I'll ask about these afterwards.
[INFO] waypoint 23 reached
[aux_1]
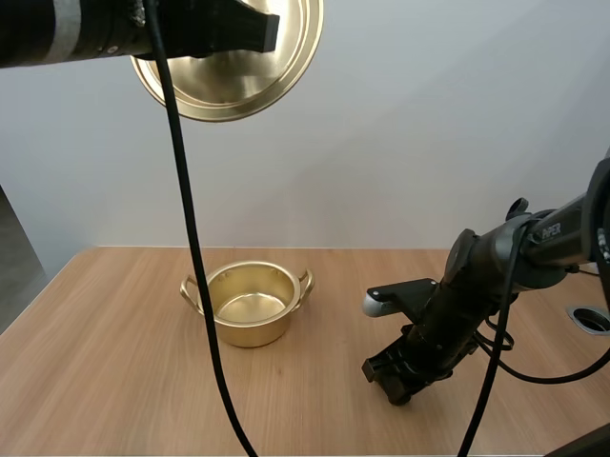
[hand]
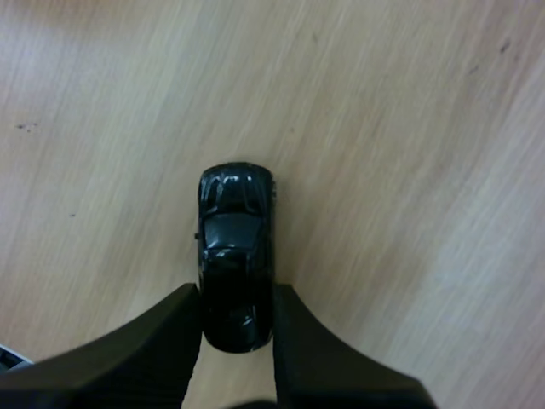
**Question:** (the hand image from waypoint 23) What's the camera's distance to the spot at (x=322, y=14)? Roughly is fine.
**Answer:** about 12cm

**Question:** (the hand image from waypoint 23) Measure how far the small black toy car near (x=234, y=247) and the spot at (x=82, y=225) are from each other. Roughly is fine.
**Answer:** about 8cm

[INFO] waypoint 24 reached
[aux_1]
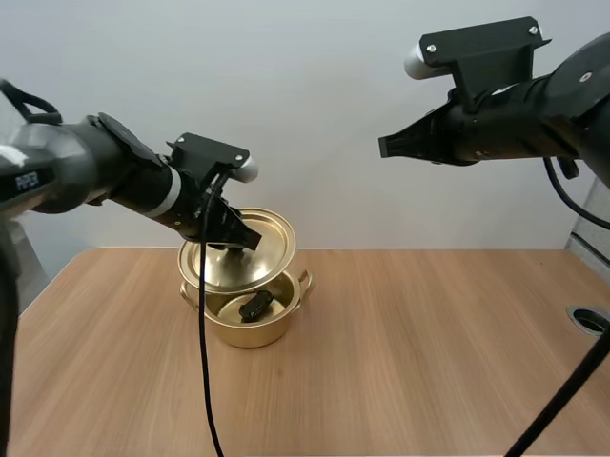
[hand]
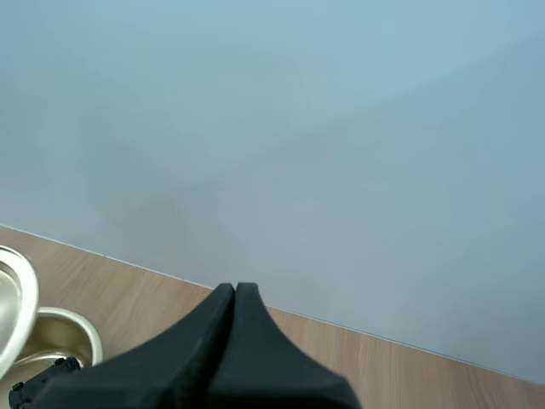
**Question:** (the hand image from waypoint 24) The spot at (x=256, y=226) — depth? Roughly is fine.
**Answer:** about 42cm

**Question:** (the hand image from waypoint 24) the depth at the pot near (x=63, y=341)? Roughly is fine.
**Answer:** about 38cm

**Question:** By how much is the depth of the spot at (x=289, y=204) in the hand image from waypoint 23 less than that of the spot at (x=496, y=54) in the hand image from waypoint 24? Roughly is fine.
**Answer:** 12cm

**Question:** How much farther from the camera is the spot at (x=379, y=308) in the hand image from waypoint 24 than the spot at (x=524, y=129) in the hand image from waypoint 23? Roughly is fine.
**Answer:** 33cm

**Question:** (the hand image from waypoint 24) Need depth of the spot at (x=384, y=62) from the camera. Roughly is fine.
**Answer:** about 28cm

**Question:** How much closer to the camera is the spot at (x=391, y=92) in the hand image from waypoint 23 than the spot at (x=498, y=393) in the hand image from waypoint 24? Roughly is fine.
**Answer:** 32cm

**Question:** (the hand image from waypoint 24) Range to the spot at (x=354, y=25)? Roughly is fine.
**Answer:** about 26cm

